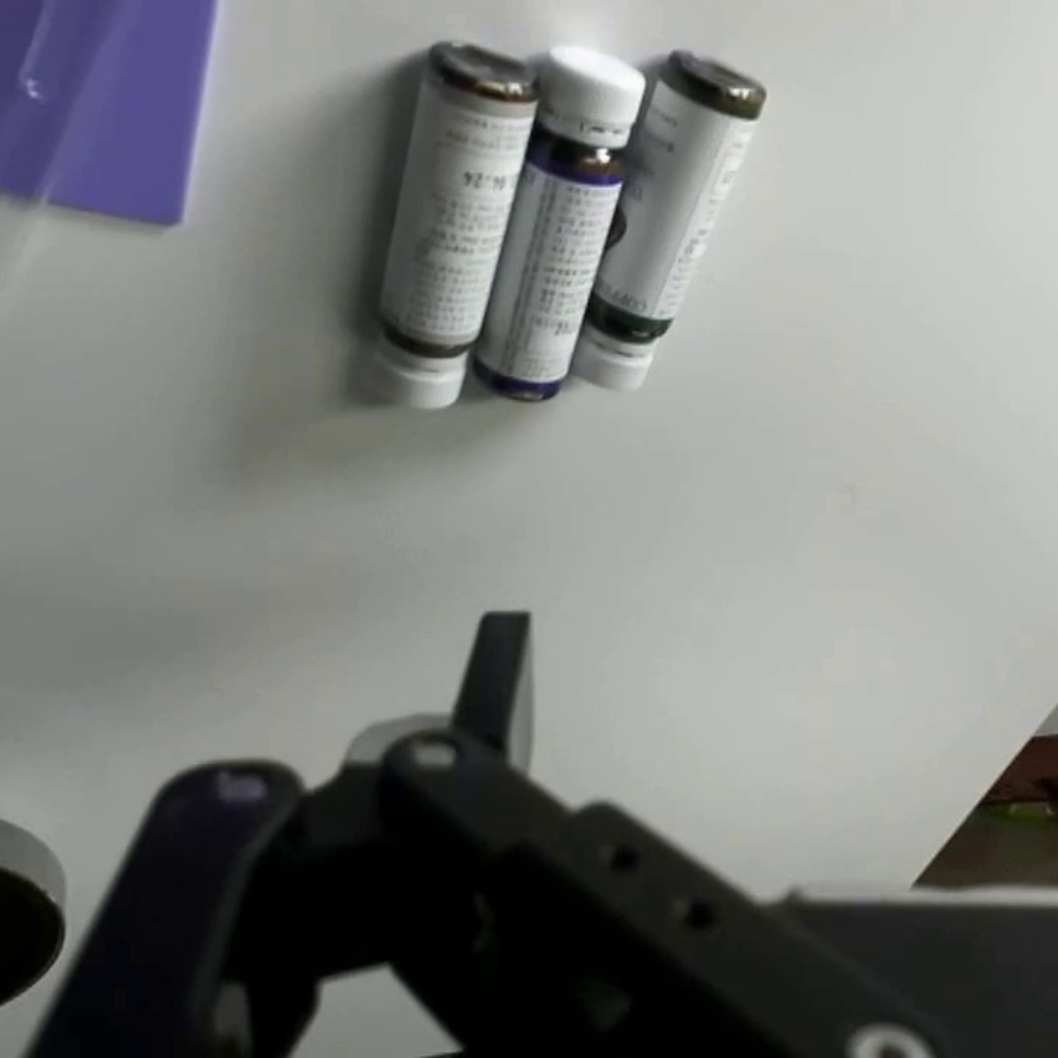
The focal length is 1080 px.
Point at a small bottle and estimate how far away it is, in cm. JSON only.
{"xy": [551, 247], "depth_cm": 24.5}
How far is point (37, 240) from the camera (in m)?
0.225
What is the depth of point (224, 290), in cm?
24.7
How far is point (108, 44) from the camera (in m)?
0.206
